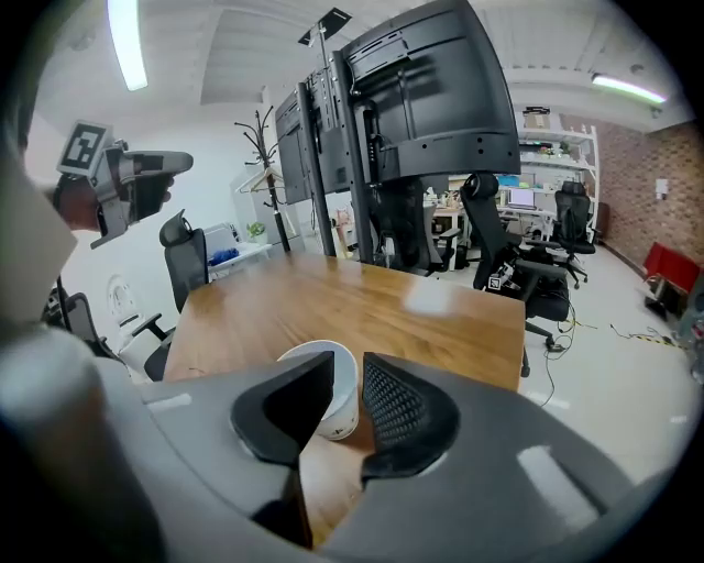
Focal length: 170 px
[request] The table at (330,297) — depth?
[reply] ~14.6 in.
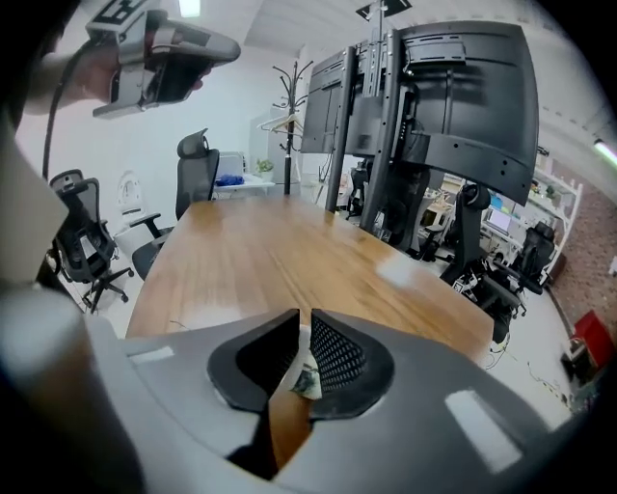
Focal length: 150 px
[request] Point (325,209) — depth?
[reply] ~25.2 in.
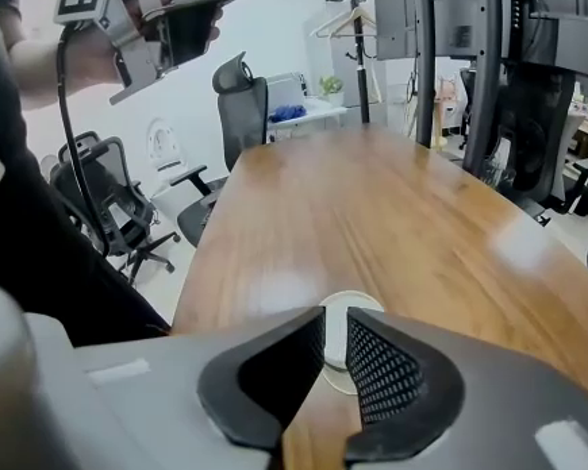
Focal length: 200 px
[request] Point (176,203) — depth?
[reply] ~70.0 in.
